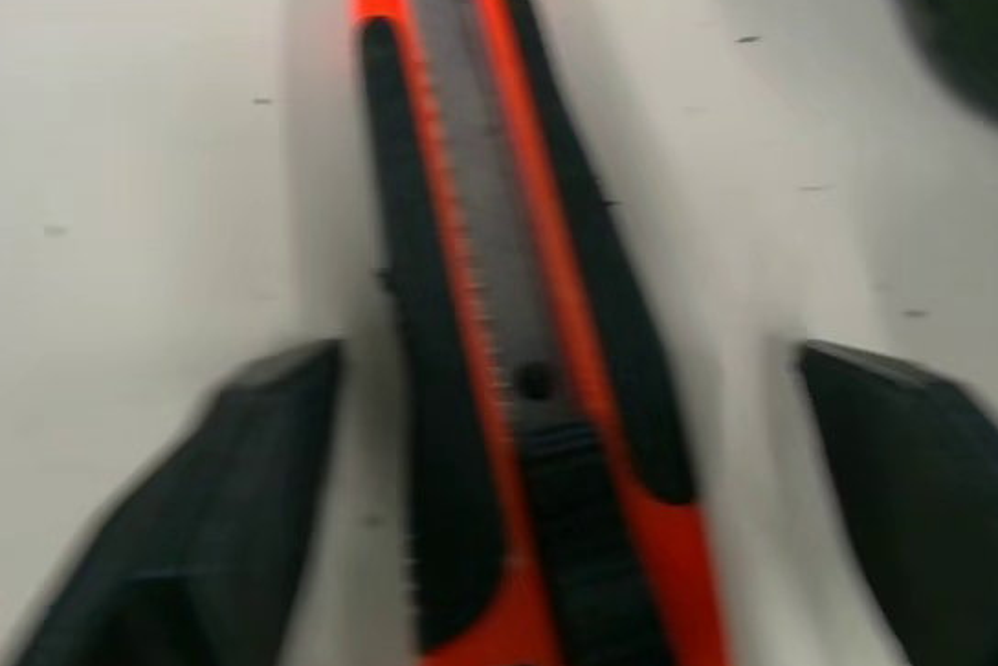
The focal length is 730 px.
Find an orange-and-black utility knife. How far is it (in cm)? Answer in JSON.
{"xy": [569, 610], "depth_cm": 8.1}
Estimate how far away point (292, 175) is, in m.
0.110
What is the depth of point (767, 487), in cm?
10.5
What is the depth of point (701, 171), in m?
0.120
